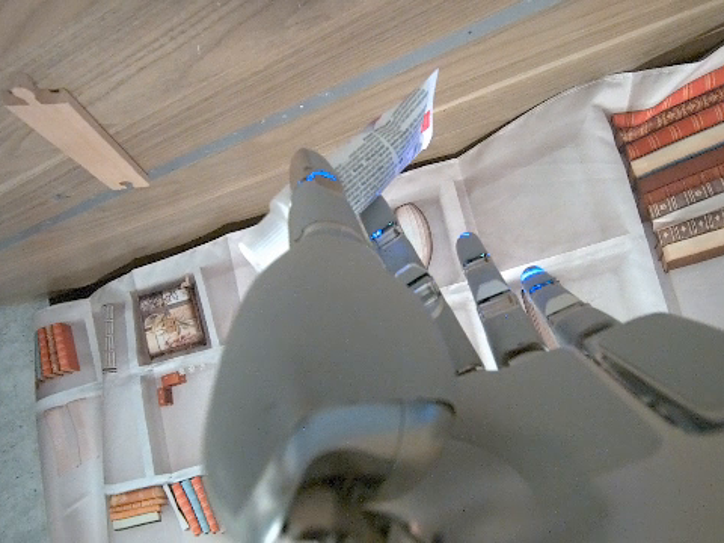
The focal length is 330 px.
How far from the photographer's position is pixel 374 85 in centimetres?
33.6

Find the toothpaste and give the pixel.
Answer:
[394,136]

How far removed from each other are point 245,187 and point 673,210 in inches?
22.49

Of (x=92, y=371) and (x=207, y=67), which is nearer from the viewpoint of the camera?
(x=207, y=67)

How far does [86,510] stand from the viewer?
723mm

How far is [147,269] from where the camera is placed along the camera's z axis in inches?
27.17

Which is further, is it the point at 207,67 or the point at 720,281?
the point at 720,281

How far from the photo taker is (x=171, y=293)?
678 millimetres

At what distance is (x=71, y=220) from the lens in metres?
0.49

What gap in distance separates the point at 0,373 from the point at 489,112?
1.15m

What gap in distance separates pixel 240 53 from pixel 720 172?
547 mm

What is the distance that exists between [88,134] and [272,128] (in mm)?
158

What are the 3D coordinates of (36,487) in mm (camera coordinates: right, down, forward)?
(-774, 478, 823)

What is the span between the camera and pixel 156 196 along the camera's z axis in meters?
0.47

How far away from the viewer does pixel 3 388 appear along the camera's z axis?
81.5 cm

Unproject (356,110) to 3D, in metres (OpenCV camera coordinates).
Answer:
(-0.004, -0.160, 0.373)

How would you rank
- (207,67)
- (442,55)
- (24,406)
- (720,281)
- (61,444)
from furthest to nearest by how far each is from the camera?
(24,406)
(61,444)
(720,281)
(442,55)
(207,67)

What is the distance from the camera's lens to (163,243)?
2.165 ft
